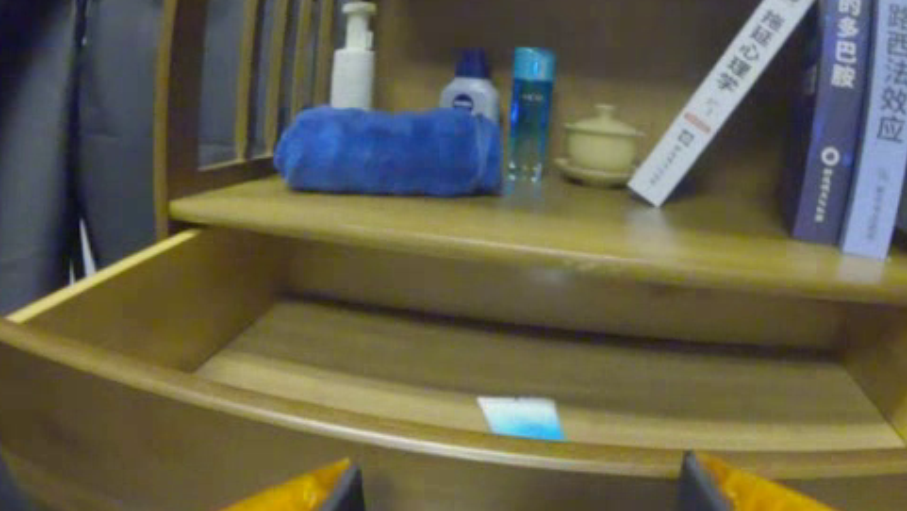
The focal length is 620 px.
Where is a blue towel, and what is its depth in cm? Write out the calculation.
Position in the image: (351, 149)
Edges: (276, 149), (500, 152)
Size in pixels = sqrt((500 - 276)^2 + (152 - 149)^2) = 224 px
True size ≈ 16.7 cm
Depth = focal length * true size / size in pixels = 620 * 16.7 / 224 = 46.2 cm
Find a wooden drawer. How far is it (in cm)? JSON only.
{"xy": [234, 361], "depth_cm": 39.4}
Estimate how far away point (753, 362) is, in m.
0.463
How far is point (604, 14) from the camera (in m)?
0.622
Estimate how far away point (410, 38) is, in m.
0.648
